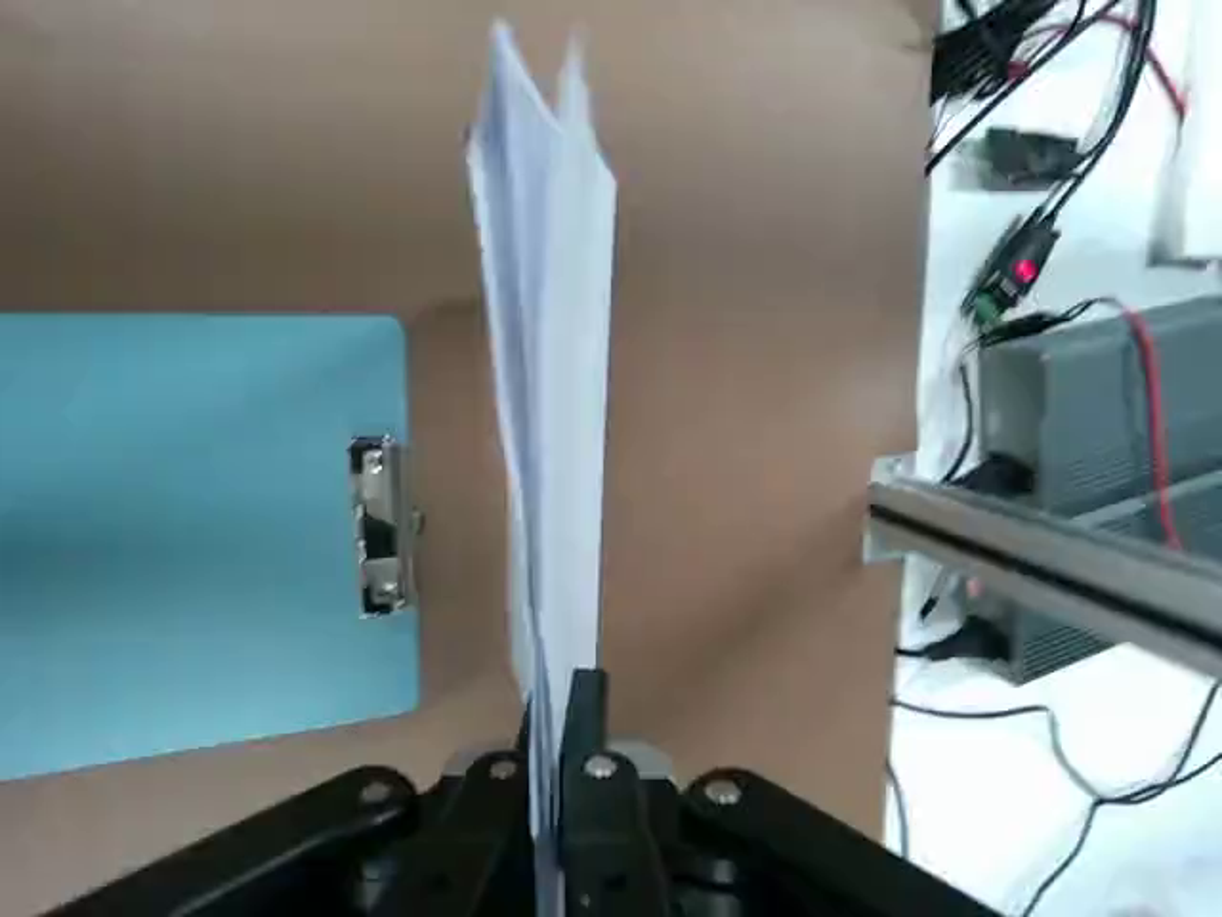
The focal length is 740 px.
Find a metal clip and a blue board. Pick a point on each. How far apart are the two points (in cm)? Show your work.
Metal clip: at (375, 457), depth ≈ 38.9 cm
Blue board: at (180, 597), depth ≈ 36.9 cm
Difference across the image ≈ 11.6 cm
Depth difference = 38.9 - 36.9 = 2.0 cm
Distance = sqrt(difference across the image^2 + depth difference^2) = sqrt(11.6^2 + 2.0^2) = 11.8 cm
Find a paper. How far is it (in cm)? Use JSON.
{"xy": [541, 176], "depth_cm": 11.5}
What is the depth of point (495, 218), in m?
0.114
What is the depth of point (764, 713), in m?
0.518
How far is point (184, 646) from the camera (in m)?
0.374
